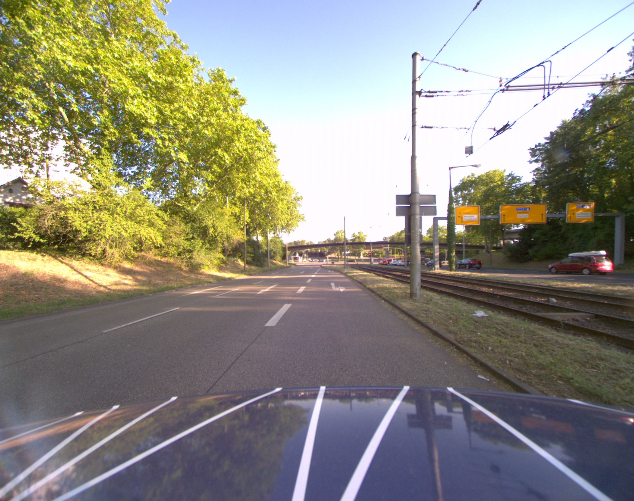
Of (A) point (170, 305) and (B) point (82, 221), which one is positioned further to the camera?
(B) point (82, 221)

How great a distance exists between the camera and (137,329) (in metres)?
6.60

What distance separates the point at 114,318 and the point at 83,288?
6.93m

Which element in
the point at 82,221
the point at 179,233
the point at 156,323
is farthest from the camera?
the point at 179,233

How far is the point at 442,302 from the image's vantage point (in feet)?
26.5

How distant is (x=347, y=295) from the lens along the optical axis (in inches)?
438

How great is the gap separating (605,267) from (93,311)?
33.6m

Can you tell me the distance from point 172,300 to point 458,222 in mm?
26433

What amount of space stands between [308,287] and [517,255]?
41.8m

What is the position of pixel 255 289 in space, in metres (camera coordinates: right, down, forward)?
(-3.74, 2.42, 15.18)

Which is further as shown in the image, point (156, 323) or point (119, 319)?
point (119, 319)

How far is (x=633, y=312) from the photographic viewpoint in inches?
276

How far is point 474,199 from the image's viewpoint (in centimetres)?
5393

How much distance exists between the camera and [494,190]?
44.6 m

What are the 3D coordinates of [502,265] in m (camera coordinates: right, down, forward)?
(31.89, 2.56, 41.46)

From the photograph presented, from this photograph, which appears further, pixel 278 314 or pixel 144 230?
pixel 144 230

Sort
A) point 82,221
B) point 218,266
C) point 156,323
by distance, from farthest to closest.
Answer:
point 218,266 > point 82,221 > point 156,323

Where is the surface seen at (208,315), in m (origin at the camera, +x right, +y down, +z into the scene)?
(-3.53, 2.12, 8.05)

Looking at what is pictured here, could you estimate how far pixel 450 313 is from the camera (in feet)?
20.5

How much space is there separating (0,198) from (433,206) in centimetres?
3387

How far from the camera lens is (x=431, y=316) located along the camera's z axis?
19.3 feet

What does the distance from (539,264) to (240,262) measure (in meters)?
45.2

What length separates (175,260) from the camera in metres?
24.0
